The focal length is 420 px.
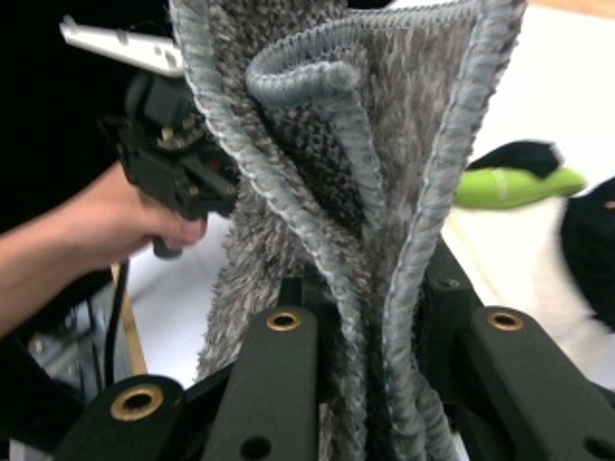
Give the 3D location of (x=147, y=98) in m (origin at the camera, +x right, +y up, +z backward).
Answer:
(-0.100, 0.083, -0.268)

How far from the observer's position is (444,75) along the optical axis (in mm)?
75

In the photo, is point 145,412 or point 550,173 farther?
point 550,173

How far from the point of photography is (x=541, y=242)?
26.2 cm

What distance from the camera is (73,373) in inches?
53.21

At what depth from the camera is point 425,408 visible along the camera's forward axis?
0.080 metres

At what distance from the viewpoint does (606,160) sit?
0.888 ft

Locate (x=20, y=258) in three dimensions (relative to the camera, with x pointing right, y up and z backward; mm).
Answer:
(-199, -19, -302)

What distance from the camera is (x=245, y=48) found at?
89 mm

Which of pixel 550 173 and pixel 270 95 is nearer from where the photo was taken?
pixel 270 95

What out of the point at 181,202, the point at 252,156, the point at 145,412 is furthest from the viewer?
the point at 181,202

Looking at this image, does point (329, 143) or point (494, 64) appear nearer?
point (494, 64)

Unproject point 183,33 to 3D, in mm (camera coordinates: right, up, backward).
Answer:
(-24, 38, -82)

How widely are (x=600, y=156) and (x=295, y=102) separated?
28.2 cm

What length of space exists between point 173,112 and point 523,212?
0.791 ft

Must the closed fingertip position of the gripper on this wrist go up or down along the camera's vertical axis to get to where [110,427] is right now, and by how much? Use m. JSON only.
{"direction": "down", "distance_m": 0.019}

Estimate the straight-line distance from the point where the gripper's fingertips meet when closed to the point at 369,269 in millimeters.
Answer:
27

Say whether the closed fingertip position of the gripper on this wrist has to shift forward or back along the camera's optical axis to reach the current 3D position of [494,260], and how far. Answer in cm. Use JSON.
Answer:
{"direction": "forward", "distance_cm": 16.0}

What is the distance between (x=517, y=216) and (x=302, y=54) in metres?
0.243

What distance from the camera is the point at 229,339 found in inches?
4.47

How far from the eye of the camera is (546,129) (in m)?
0.309

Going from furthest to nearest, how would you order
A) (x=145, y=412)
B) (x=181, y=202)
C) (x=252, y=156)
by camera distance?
(x=181, y=202)
(x=252, y=156)
(x=145, y=412)

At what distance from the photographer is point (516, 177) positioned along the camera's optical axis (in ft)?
0.908

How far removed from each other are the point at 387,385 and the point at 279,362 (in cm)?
2.5

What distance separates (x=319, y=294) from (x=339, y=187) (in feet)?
0.083

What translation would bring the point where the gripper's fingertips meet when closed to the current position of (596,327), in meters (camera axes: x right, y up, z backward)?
(0.144, -0.047, -0.108)

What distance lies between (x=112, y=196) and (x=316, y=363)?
0.922ft
